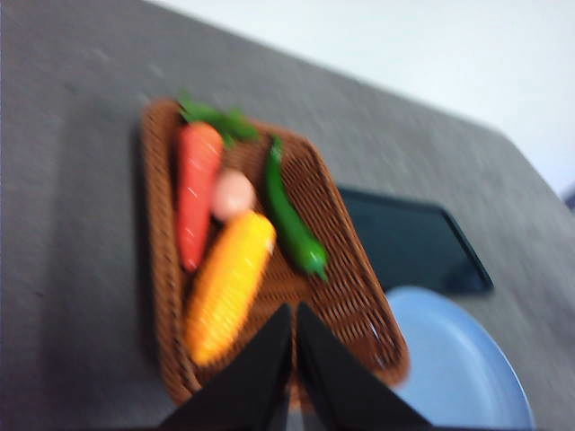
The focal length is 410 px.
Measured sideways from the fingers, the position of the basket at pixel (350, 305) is 5 centimeters right.
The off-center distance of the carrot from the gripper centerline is 9 centimeters left.
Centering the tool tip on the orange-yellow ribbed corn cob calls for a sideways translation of 5 centimeters left.
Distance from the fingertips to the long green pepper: 28 centimeters.
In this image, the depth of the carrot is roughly 35 centimeters.
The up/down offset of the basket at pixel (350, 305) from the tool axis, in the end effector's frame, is 13 centimeters down.
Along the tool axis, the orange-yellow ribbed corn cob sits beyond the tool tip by 16 centimeters.
